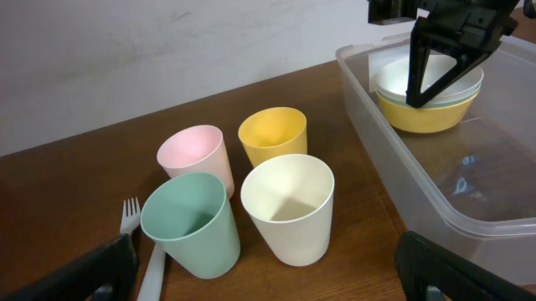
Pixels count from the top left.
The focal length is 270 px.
Q1. Test item: indicate whether the pink cup near [193, 153] is located left or right of the gripper. Tell me briefly.
A1. Left.

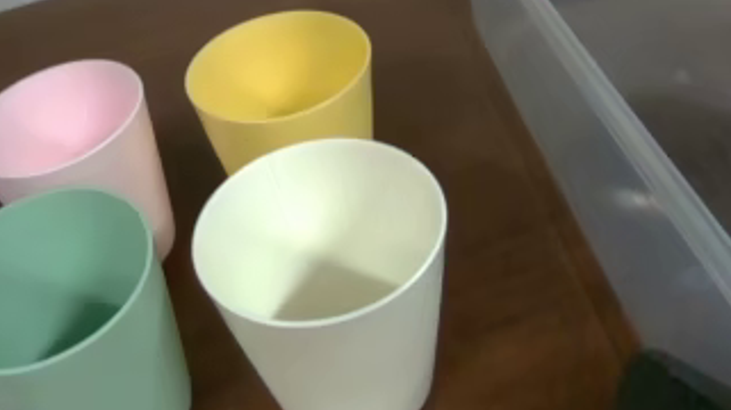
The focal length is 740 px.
Q2. Test item: indicate whether the pink cup near [62, 133] is located left or right of the gripper. Tell me briefly.
A2. Left.

